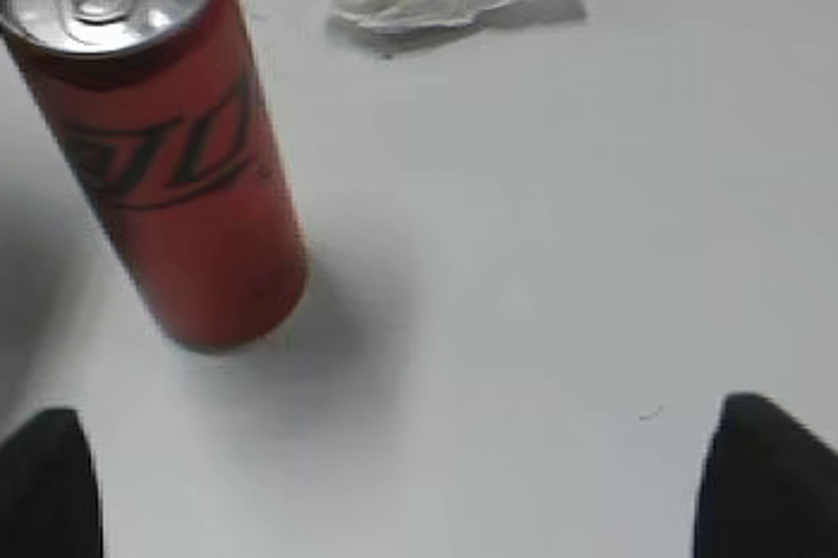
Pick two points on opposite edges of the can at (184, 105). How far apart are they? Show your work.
Physical size ≈ 5.5 cm
Opposite edges: (67, 164), (258, 69)
Size in pixels = √((258 - 67)² + (164 - 69)²) = 213 px
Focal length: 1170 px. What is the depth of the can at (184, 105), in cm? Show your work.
Depth = focal length × physical size / size in pixels = 1170 × 5.5 / 213 = 30.2 cm
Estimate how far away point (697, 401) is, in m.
0.365
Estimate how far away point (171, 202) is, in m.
0.312
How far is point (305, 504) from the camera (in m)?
0.356
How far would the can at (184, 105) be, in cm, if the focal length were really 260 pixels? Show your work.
Depth = focal length × physical size / size in pixels = 260 × 5.5 / 213 = 6.7 cm
